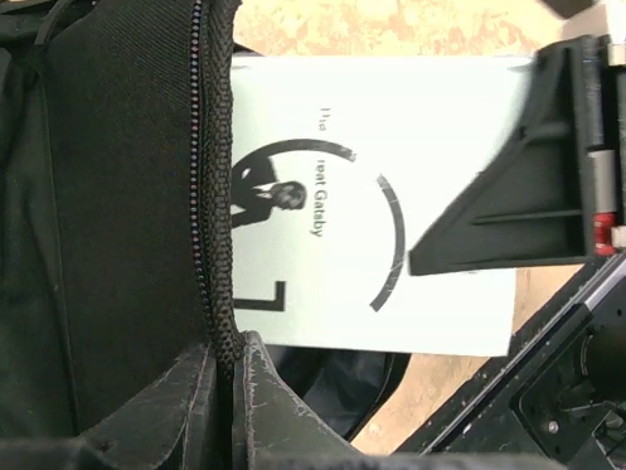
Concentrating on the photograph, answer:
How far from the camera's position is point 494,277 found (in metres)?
0.285

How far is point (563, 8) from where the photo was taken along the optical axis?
283 millimetres

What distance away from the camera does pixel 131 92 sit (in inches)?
7.33

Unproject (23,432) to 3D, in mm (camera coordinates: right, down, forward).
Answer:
(-153, 104, 269)

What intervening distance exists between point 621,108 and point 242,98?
0.565 feet

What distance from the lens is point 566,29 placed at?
11.29 inches

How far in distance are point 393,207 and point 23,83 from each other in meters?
0.220

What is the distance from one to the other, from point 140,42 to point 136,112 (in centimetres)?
2.3

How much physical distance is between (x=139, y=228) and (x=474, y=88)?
0.574 feet

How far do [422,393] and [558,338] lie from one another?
0.147 meters

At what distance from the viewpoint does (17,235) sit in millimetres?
291

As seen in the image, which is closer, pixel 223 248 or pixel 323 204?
pixel 223 248

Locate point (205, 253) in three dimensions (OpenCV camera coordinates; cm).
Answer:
(-2.6, 0.5, 12.9)

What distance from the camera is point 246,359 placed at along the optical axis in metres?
0.113

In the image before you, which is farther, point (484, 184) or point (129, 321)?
point (484, 184)

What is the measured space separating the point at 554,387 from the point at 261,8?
39.9 centimetres

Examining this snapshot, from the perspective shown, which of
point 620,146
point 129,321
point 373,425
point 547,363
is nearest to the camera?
point 129,321

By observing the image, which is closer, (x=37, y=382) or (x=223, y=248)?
(x=223, y=248)

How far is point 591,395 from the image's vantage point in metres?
0.486

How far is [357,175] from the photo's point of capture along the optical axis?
28.0 cm

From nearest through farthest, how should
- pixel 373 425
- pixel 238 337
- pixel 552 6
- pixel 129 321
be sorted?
pixel 238 337
pixel 129 321
pixel 552 6
pixel 373 425

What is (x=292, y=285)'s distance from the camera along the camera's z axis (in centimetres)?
28.8

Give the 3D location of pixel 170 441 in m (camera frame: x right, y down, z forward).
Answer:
(-0.020, 0.028, 0.072)
